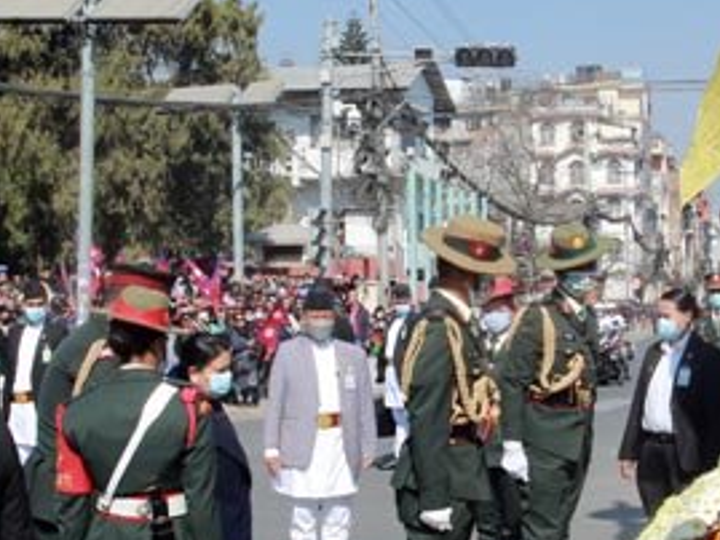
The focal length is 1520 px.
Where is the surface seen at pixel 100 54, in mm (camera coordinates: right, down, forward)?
(-7129, -5937, 43287)

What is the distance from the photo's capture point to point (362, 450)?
1038 cm

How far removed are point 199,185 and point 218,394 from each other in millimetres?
37764

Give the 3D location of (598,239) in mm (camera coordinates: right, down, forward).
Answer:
(1622, -212, 10266)

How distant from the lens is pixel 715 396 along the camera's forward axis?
924cm

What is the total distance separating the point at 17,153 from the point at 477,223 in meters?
32.8

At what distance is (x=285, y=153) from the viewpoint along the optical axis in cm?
4994

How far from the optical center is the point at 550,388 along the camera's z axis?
8.74 m

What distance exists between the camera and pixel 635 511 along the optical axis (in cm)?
1350

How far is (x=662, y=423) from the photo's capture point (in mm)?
9539

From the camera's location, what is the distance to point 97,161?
1656 inches

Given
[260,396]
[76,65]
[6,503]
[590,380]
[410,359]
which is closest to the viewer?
[6,503]

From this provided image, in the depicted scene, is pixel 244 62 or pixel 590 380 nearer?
pixel 590 380

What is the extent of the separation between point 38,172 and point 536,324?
106 ft

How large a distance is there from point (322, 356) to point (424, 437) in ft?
12.9

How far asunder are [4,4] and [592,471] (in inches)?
454

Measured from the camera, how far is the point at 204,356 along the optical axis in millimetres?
6756

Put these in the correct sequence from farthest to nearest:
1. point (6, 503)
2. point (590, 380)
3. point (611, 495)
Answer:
point (611, 495)
point (590, 380)
point (6, 503)

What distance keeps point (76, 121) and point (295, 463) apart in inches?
1308

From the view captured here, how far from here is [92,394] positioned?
545 centimetres

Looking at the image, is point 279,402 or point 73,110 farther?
point 73,110

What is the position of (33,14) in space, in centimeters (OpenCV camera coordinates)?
(-458, -360, 2223)

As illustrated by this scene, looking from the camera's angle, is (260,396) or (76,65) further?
(76,65)
